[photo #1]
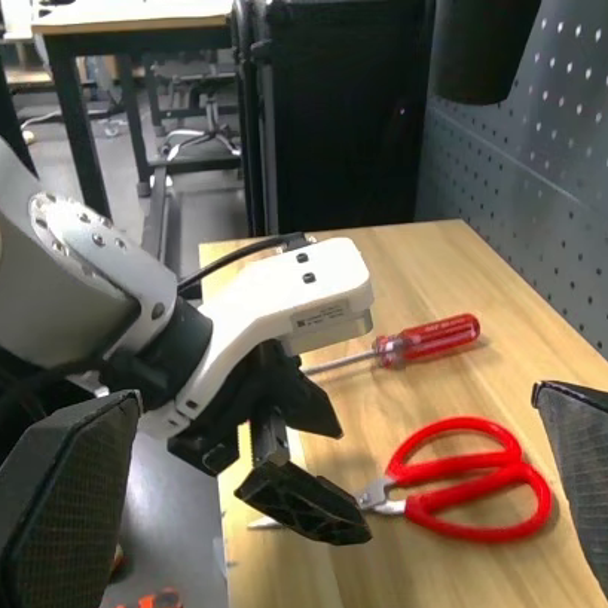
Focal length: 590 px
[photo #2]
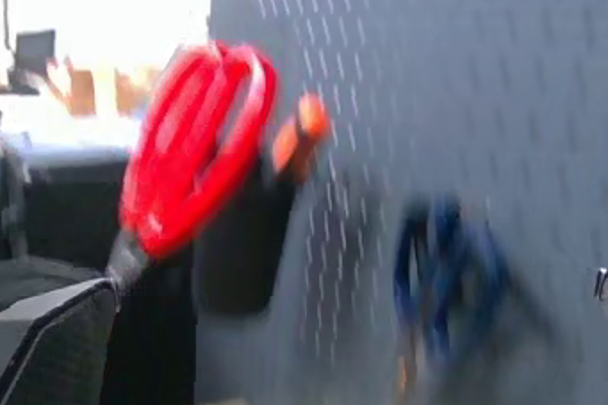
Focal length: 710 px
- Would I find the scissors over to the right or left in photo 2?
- Left.
